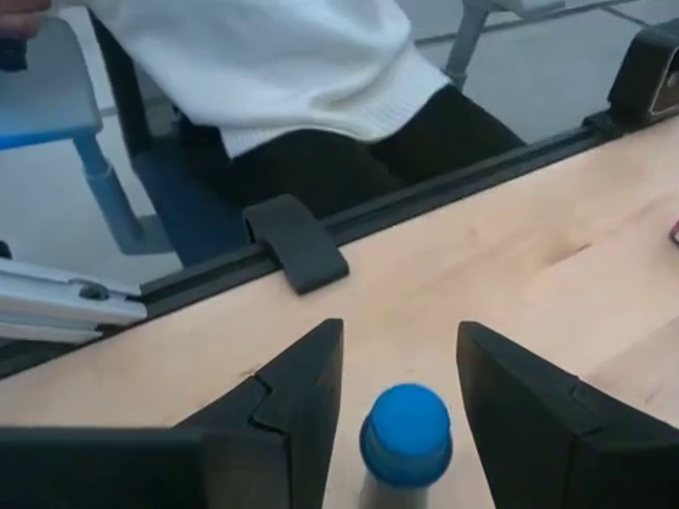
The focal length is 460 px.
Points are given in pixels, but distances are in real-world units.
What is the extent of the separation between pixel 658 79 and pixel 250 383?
11.38 inches

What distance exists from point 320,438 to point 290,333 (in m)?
0.104

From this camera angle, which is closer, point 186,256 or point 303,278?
point 303,278

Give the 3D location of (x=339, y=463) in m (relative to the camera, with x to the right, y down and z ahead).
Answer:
(0.000, 0.067, 0.147)

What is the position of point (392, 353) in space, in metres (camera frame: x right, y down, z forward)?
(0.020, 0.038, 0.174)

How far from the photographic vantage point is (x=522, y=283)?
196 millimetres

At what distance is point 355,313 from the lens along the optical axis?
0.188 m

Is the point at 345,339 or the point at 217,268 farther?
the point at 217,268

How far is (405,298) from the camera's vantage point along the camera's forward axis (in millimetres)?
193

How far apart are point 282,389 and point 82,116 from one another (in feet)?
1.522

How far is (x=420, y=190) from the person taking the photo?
240 mm

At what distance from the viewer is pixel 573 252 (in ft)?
0.684

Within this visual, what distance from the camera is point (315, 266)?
0.196 m

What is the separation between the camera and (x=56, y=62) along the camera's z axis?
51.9 centimetres

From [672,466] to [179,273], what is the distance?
0.192 metres

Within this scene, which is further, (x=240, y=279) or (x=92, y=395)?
(x=240, y=279)

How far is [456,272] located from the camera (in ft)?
0.663
